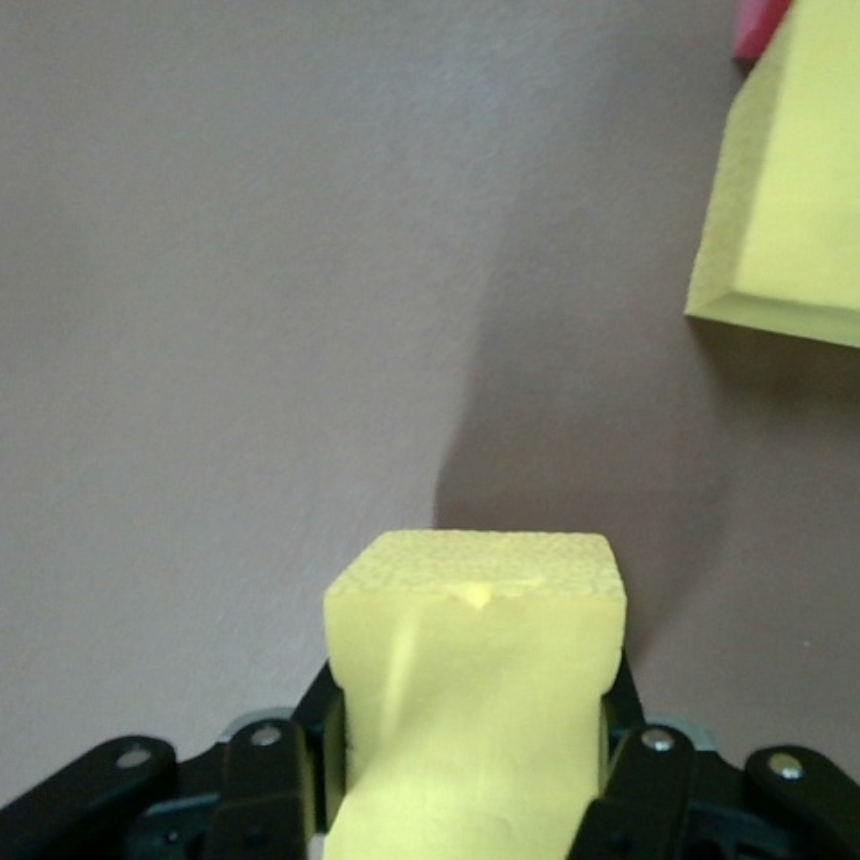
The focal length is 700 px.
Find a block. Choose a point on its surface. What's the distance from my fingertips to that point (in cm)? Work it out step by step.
Where the fingertips would meet: pixel (479, 700), depth ~ 16.4 cm
Block: pixel (475, 640), depth ~ 13.0 cm
Forward = object depth - fingertip depth = 13.0 - 16.4 = -3.4 cm
Right of the fingertips ~ 0.1 cm
Down from the fingertips ~ -2.4 cm
Distance = sqrt(forward**2 + right**2 + down**2) = sqrt((-3.4)**2 + 0.1**2 + (-2.4)**2) = 4.2 cm
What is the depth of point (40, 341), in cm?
21.1
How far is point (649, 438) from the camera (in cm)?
19.9
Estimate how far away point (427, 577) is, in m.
0.14
